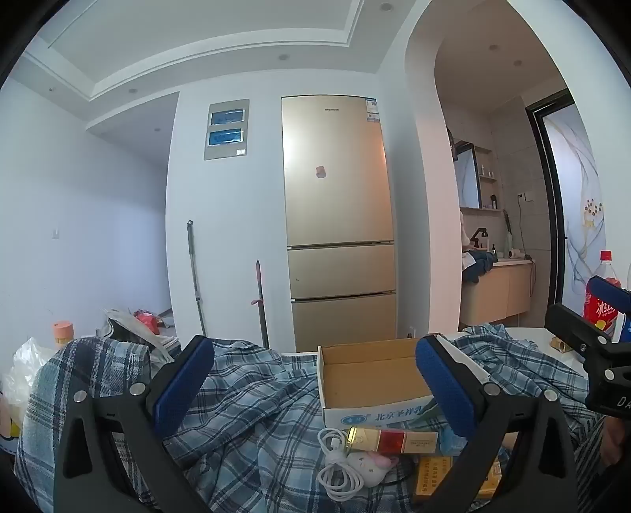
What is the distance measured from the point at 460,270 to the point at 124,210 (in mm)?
3564

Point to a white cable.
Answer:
(339, 470)

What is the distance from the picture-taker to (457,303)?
1.291 m

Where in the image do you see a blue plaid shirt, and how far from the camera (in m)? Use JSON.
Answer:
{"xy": [252, 399], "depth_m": 0.296}

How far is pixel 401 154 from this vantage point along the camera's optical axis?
1.455 metres

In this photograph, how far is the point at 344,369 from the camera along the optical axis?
404 mm

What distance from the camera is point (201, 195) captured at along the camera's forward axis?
1.545 metres

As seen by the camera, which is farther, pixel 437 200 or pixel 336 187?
pixel 437 200

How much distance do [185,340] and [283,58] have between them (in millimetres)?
2346

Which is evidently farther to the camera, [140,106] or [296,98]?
[140,106]

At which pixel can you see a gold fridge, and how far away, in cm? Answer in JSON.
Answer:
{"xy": [339, 221], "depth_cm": 112.4}

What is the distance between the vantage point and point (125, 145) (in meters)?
2.107

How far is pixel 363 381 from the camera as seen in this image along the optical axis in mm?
363

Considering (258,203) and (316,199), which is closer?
(316,199)

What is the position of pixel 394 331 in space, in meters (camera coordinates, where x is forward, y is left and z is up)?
(1.180, -0.409, -0.336)

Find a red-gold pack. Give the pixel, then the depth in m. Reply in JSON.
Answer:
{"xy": [394, 440], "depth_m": 0.175}

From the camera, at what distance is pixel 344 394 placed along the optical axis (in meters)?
0.329

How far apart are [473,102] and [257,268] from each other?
2.404m

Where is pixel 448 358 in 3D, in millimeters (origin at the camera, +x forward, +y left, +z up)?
(81, -53, -37)

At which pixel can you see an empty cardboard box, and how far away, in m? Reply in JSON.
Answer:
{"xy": [371, 375], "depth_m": 0.377}

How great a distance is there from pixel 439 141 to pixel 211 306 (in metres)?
1.882

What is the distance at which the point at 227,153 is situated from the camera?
5.039 feet
